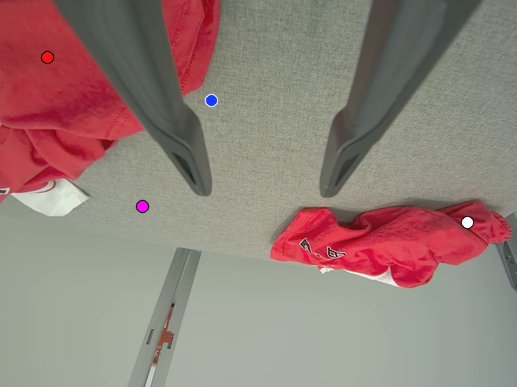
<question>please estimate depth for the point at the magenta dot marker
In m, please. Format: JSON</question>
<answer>{"value_m": 0.34}</answer>
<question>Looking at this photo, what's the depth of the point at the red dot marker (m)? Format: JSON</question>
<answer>{"value_m": 0.16}</answer>
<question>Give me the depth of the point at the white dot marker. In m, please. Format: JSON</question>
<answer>{"value_m": 0.24}</answer>
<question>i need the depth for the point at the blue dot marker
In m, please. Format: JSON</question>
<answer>{"value_m": 0.21}</answer>
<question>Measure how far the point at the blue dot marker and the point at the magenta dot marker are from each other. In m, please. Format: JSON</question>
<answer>{"value_m": 0.20}</answer>
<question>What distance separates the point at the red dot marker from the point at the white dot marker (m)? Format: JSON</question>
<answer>{"value_m": 0.36}</answer>
